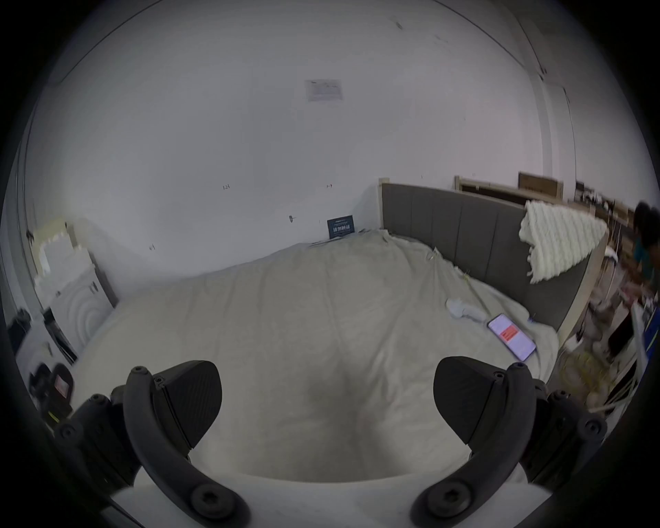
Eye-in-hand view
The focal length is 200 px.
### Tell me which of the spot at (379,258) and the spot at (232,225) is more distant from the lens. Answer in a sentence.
Measured from the camera, the farther of the spot at (379,258) and the spot at (232,225) is the spot at (232,225).

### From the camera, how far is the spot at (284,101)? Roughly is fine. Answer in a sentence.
The depth of the spot at (284,101) is 0.86 m.

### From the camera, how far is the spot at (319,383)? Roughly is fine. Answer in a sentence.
The image puts the spot at (319,383) at a depth of 0.40 m.

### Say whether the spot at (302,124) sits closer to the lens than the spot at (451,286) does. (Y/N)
N

